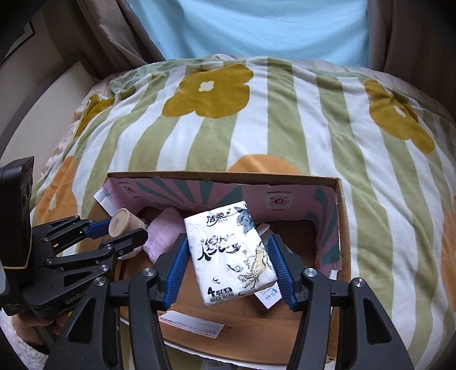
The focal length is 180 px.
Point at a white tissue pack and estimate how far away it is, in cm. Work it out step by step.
Position in the image: (229, 253)
Edges: (192, 263), (263, 243)
Size in the image = sqrt((263 - 192)^2 + (263 - 243)^2) = 74 px
True size: about 4.6 cm
Distance from the camera = focal length * true size / size in the image = 180 * 4.6 / 74 = 11.2 cm
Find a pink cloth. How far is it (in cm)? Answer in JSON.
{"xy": [165, 233], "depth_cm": 22.9}
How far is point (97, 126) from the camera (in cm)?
37.6
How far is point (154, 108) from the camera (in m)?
0.43
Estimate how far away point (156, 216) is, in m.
0.28
